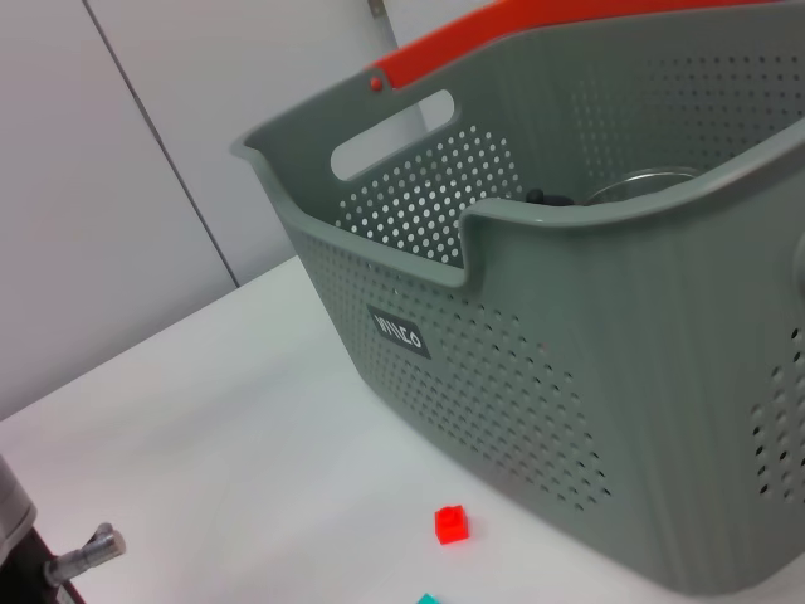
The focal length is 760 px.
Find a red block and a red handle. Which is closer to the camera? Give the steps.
Red block: pixel (450, 519), depth ≈ 39.6 cm
Red handle: pixel (505, 18), depth ≈ 55.3 cm
Compare the depths: 39.6 < 55.3
Answer: red block
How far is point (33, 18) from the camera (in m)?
0.669
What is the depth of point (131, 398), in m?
0.665
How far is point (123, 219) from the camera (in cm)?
75.4
